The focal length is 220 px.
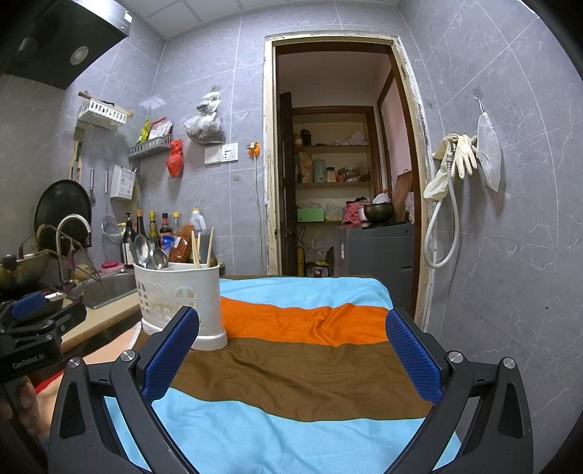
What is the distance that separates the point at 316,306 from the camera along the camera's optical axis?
18.89 inches

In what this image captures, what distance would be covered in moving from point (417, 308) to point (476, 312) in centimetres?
35.6

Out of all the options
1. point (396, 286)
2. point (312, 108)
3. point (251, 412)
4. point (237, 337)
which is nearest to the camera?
point (251, 412)

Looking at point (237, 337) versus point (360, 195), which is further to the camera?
point (360, 195)

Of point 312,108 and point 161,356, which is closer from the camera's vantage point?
point 161,356

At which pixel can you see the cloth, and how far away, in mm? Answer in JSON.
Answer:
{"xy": [302, 361], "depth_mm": 272}

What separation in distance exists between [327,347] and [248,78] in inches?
46.58

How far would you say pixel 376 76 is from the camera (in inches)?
62.41

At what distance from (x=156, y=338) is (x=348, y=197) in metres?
2.268

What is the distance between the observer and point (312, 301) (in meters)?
0.504

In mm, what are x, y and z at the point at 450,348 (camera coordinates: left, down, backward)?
(-746, 483, -754)

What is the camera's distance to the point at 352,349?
297mm

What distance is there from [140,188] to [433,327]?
5.644 ft

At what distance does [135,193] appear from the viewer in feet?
3.205

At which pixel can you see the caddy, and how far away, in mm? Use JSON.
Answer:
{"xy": [182, 299], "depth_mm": 301}

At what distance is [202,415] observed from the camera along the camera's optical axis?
0.166 meters

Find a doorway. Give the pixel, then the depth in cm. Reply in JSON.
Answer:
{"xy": [339, 182], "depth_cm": 212.5}

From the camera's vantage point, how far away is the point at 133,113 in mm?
778

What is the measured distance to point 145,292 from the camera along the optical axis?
319 mm

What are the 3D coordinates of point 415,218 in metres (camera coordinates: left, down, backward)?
(-0.625, -0.126, -0.982)
